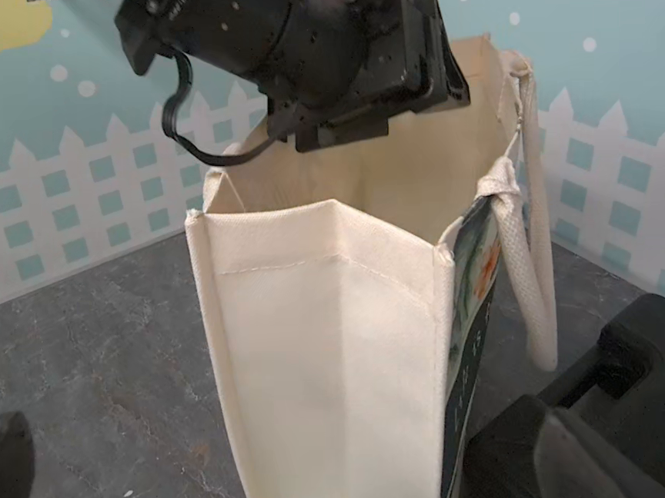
From the lens, the point at <9, 163> is about 0.607 m away.
From the lens, the point at <258, 469> is about 0.318 m away.
From the lens, the point at <328, 18> is about 0.246 m away.
From the lens, the point at <81, 308> is about 0.589 m away.
From the lens, the point at <600, 120> is about 0.587 m away.
From the lens, the point at <57, 94> is about 0.602 m away.
The range from the camera to the point at <242, 380> is 0.279 m.
From the point at <600, 120> to the point at <242, 380> it is 0.502 m.
